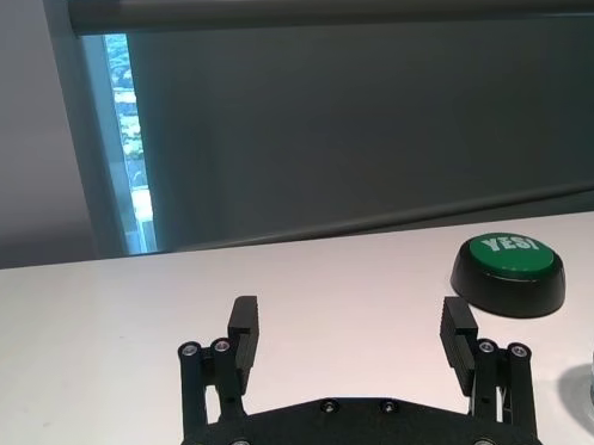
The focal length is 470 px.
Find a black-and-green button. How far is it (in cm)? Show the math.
Pixel: (509, 273)
Opposite edges: (452, 274), (563, 274)
Size in the image = 563 − 452 = 111 px
Real size ≈ 8.0 cm
Depth = focal length × real size ÷ size in the image = 470 × 8.0 ÷ 111 = 33.9 cm
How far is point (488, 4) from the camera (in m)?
0.711
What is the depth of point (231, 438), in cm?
9.9
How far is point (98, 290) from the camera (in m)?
0.393
